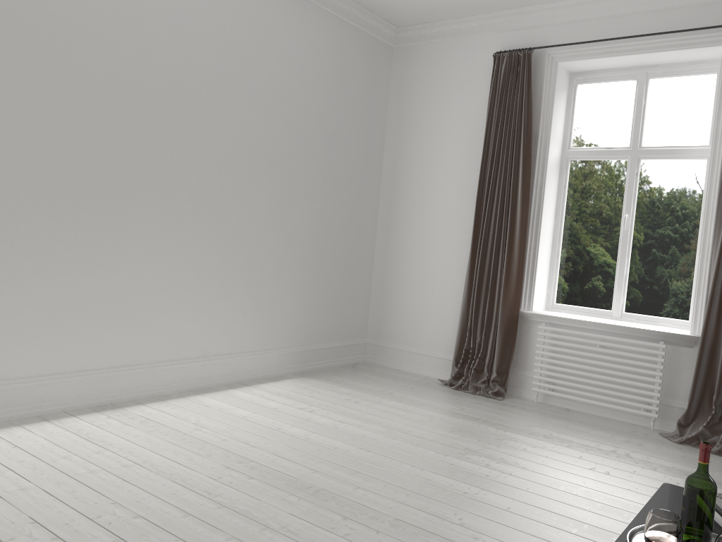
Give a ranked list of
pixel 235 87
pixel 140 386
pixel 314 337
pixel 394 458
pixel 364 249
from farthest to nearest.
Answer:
pixel 364 249 → pixel 314 337 → pixel 235 87 → pixel 140 386 → pixel 394 458

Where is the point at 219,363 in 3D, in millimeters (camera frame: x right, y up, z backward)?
(-994, -647, -4398)

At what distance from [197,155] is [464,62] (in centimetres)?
248

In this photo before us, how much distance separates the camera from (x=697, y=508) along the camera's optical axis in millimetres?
1724

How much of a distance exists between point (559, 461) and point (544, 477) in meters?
0.32

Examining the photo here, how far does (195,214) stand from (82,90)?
1025 millimetres

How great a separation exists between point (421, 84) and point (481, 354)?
2407 mm

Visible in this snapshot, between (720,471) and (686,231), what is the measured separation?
5.90 feet

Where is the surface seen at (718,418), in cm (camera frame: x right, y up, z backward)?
(227, -94, -397)

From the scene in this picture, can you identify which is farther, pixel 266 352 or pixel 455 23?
pixel 455 23

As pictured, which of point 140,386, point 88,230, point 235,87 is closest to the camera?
point 88,230

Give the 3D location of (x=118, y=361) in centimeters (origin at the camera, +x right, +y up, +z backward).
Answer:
(-146, -55, -377)

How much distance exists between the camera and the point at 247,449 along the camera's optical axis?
10.4ft

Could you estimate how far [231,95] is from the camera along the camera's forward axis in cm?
426

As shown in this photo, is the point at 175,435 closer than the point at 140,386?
Yes

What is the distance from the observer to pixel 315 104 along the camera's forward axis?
4.94m

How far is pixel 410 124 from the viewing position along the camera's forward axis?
5.57 m

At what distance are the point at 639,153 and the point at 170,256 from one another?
349cm

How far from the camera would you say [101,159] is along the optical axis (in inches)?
140

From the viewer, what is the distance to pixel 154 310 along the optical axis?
3.94 metres

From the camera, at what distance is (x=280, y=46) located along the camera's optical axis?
4.58 meters

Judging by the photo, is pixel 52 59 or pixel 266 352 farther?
pixel 266 352

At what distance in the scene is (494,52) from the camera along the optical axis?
5.10 metres
